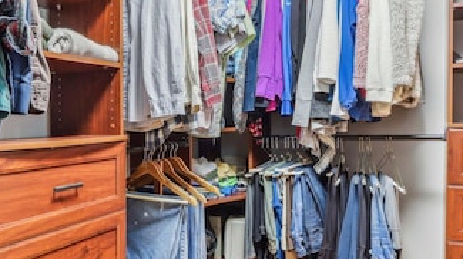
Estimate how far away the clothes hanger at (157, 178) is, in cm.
174.0
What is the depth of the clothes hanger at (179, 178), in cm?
181.4
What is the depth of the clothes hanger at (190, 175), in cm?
190.8
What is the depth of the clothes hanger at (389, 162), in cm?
220.3
